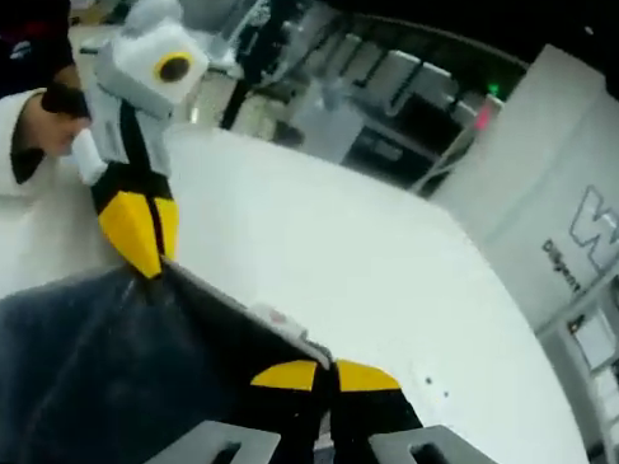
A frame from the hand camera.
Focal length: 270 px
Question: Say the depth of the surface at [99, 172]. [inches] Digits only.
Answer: 4.8

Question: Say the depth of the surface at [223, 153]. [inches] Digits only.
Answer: 16.3

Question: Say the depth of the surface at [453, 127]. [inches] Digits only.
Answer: 101.4

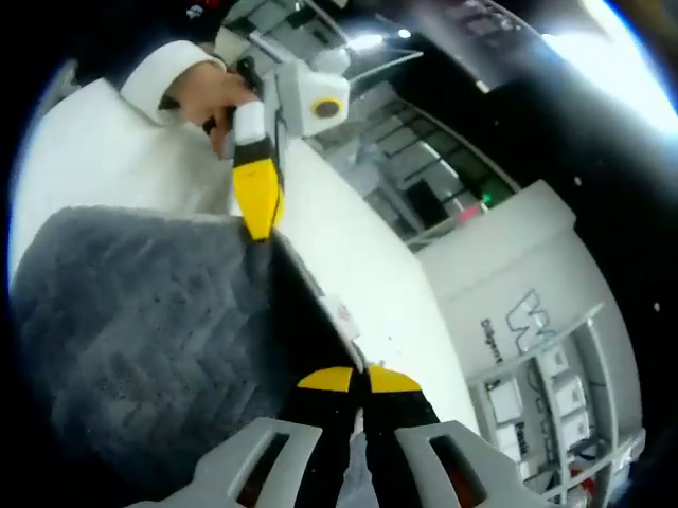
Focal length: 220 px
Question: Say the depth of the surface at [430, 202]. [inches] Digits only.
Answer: 123.3

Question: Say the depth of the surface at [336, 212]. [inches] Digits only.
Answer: 18.3

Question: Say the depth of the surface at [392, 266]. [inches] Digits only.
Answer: 23.7

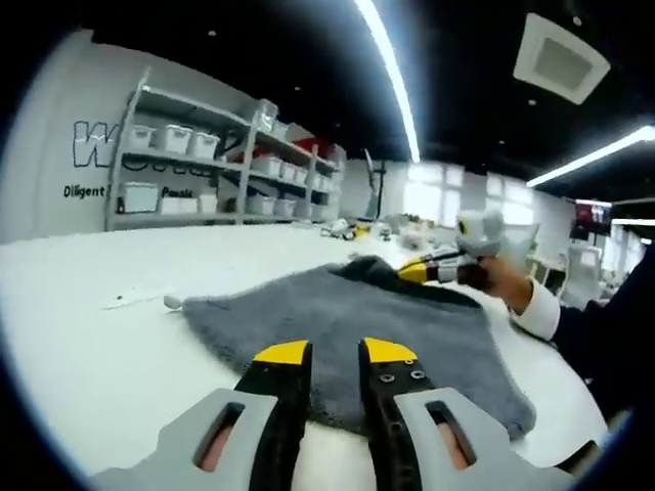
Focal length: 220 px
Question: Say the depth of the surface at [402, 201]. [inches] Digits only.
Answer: 235.2

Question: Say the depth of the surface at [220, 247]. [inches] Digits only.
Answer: 21.6

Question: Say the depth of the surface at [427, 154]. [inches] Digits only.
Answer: 212.1

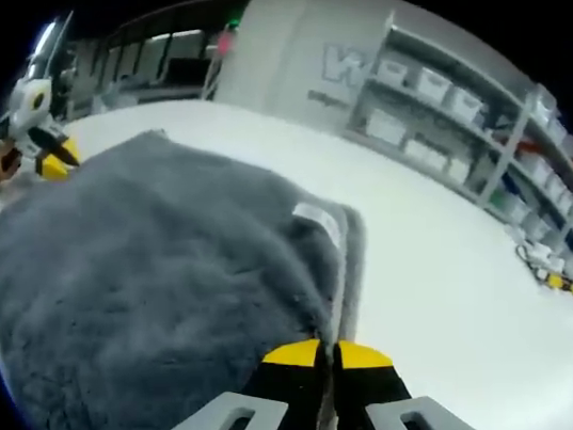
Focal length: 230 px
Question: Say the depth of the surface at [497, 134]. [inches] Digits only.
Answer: 55.5

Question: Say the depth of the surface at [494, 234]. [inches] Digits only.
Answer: 18.4

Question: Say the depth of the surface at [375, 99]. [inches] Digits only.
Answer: 81.1

